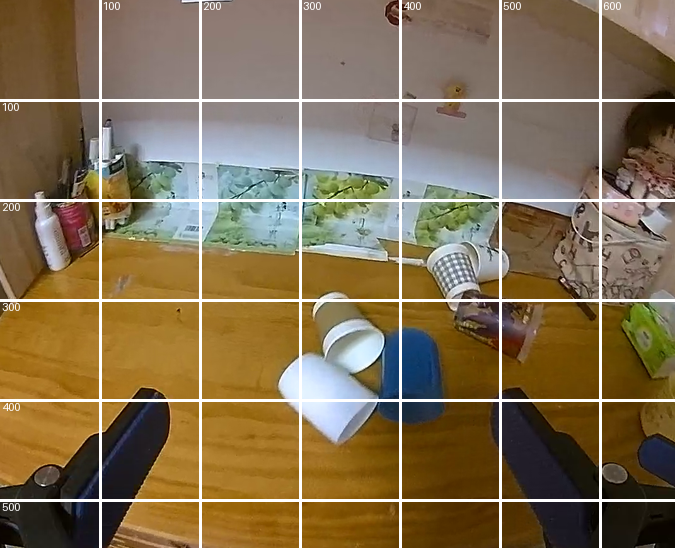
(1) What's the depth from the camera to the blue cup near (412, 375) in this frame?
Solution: around 0.376 meters
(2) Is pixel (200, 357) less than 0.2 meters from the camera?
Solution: no
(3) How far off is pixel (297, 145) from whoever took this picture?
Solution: around 0.588 meters
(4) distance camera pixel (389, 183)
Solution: around 0.630 meters
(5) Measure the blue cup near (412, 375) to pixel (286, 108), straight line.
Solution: around 0.424 meters
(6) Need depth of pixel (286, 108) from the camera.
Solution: around 0.551 meters
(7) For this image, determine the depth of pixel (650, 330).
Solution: around 0.484 meters
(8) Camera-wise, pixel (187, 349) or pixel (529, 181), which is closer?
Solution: pixel (187, 349)
